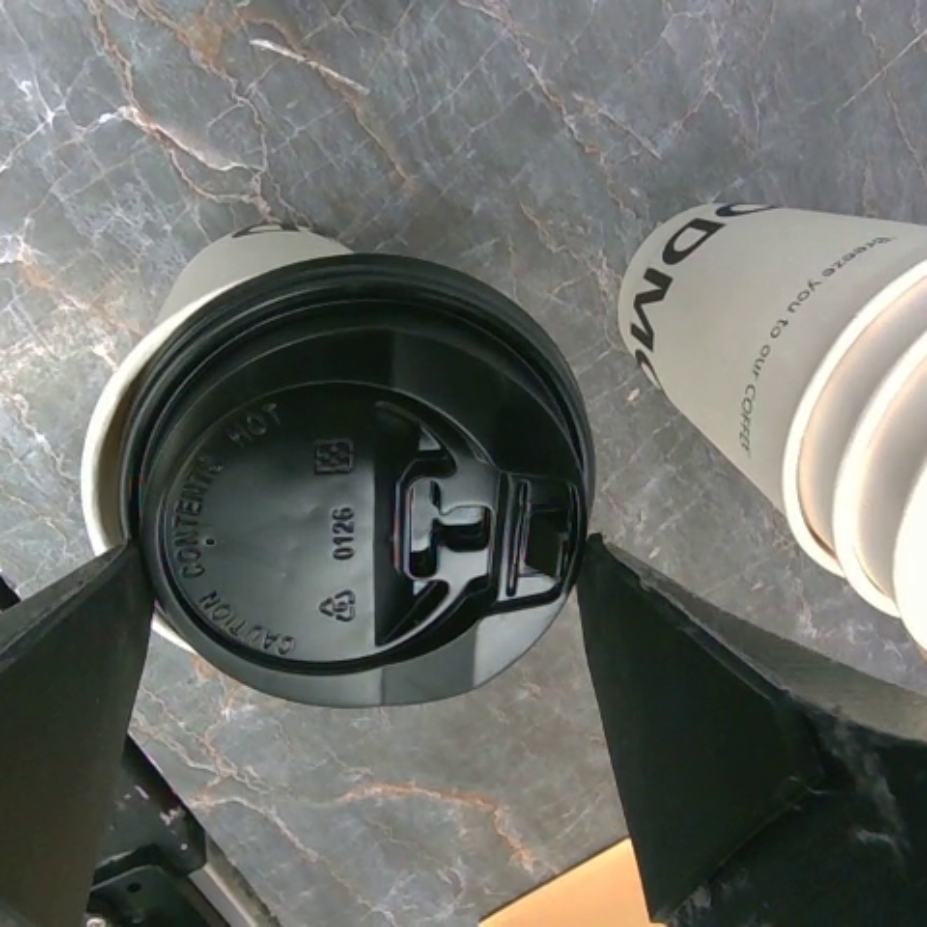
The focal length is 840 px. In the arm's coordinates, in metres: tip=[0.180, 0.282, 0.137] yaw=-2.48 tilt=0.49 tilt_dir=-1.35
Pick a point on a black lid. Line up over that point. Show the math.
Black lid: pixel (356, 497)
Spot straight below the gripper: (362, 556)
Offset right in the picture ~ 0.000 m
Offset up in the picture ~ 0.011 m
Picture right, in the arm's axes = (cos(yaw), sin(yaw)) = (cos(-2.48), sin(-2.48)) = (-0.789, -0.614)
Picture up, in the arm's axes = (-sin(yaw), cos(yaw)) = (0.614, -0.789)
Move = offset right * picture right + offset up * picture up = 0.000 * (-0.789, -0.614) + 0.011 * (0.614, -0.789) = (0.007, -0.009) m
Goal = tip + move = (0.180, 0.282) + (0.007, -0.009) = (0.187, 0.273) m
Distance to move = sqrt(0.007**2 + (-0.009)**2) = 0.011 m
Lined up to begin with (within 0.02 m)? 0.011 < 0.02, so yes
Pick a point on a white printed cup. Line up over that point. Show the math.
White printed cup: pixel (265, 246)
Spot straight below the gripper: (362, 556)
Offset right in the picture ~ -0.006 m
Offset up in the picture ~ 0.039 m
Picture right, in the arm's axes = (cos(yaw), sin(yaw)) = (cos(-2.48), sin(-2.48)) = (-0.789, -0.614)
Picture up, in the arm's axes = (-sin(yaw), cos(yaw)) = (0.614, -0.789)
Move = offset right * picture right + offset up * picture up = -0.006 * (-0.789, -0.614) + 0.039 * (0.614, -0.789) = (0.029, -0.027) m
Goal = tip + move = (0.180, 0.282) + (0.029, -0.027) = (0.209, 0.255) m
Distance to move = sqrt(0.029**2 + (-0.027)**2) = 0.040 m
Lined up to begin with (within 0.02 m)? 0.040 >= 0.02, so no
